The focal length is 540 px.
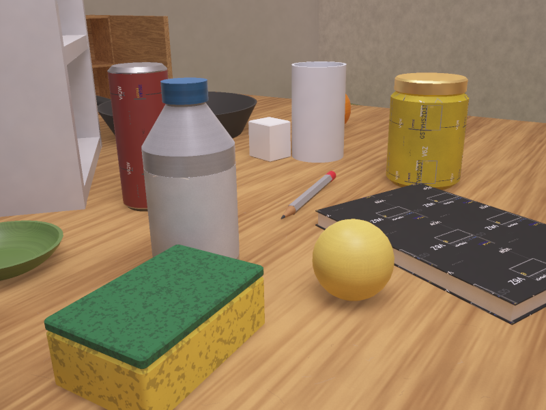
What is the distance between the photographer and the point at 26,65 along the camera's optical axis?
0.469 meters

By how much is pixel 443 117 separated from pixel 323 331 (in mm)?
292

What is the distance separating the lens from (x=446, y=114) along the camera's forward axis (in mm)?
524

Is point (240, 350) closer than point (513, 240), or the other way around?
point (240, 350)

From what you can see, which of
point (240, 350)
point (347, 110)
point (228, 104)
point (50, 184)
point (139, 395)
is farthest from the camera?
point (228, 104)

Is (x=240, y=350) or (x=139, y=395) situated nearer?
(x=139, y=395)

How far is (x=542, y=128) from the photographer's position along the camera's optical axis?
0.823m

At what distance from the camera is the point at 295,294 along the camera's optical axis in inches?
14.27

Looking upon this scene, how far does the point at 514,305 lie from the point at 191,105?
234 millimetres

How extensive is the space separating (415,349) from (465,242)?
0.130m

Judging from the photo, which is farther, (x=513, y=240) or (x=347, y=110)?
(x=347, y=110)

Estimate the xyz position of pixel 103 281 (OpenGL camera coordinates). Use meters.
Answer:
(-0.121, -0.055, -0.384)

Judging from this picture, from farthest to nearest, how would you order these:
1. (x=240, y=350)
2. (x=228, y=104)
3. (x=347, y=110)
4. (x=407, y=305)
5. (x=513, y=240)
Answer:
(x=228, y=104) > (x=347, y=110) > (x=513, y=240) > (x=407, y=305) > (x=240, y=350)

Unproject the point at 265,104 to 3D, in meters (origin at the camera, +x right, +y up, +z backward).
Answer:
(-0.015, 0.196, -1.052)

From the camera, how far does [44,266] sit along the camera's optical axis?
0.408 meters

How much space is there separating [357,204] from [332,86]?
20.6 centimetres

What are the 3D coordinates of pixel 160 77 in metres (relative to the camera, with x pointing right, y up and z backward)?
(-0.101, 0.113, -0.479)

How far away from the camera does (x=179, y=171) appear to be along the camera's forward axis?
0.337m

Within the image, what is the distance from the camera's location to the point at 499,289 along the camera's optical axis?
0.336 meters

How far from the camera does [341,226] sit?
34.0 centimetres

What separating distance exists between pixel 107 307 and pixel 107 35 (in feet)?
6.002

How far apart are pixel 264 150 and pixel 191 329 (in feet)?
1.407

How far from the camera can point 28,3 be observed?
453 mm
